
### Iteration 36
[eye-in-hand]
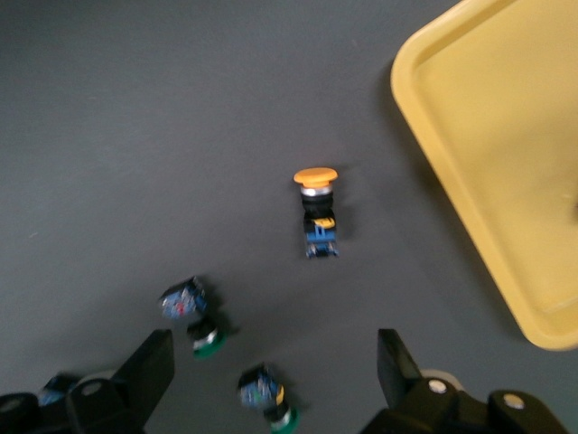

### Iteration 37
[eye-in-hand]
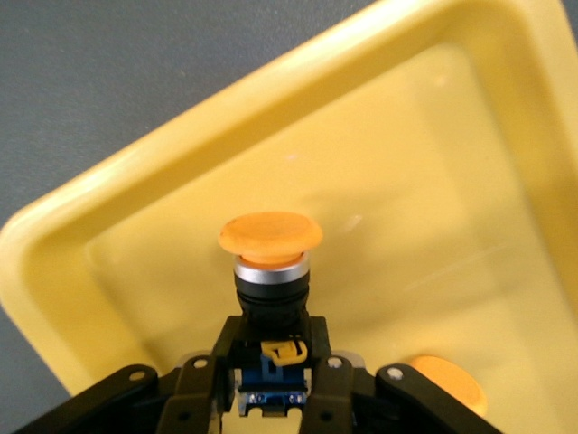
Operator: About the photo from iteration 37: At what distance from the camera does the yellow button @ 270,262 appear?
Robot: The distance from the camera to the yellow button @ 270,262 comes out to 13.0 cm.
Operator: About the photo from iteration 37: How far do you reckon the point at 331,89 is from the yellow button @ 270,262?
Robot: Taking depth into account, the point at 331,89 and the yellow button @ 270,262 are 8.2 cm apart.
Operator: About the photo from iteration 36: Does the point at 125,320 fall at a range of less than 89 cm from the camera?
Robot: yes
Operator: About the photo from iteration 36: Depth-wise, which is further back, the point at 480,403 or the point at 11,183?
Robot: Of the point at 480,403 and the point at 11,183, the camera is farther from the point at 11,183.
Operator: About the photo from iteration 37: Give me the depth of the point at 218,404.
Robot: The distance from the camera to the point at 218,404 is 11.1 cm.
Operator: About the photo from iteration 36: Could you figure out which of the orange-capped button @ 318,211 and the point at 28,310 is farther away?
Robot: Of the orange-capped button @ 318,211 and the point at 28,310, the one with the larger depth is the point at 28,310.
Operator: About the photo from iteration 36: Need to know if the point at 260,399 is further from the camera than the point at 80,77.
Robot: yes
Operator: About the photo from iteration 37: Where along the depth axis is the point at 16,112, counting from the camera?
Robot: The point at 16,112 is at a depth of 16.8 cm.
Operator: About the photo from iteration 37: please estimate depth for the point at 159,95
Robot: The image puts the point at 159,95 at a depth of 16.6 cm.
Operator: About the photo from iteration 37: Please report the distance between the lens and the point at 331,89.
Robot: The point at 331,89 is at a depth of 15.5 cm.
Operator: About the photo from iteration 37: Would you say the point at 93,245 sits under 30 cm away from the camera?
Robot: yes
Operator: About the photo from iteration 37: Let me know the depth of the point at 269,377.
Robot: The distance from the camera to the point at 269,377 is 13.2 cm.
